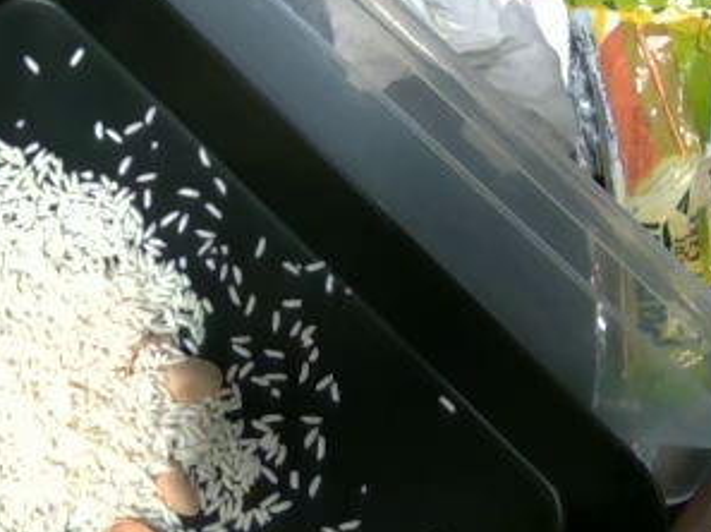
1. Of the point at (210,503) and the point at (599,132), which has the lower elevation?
The point at (210,503)
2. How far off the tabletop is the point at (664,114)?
1.0 inches
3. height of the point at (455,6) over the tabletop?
1.3 inches
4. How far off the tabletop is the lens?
9.3 inches
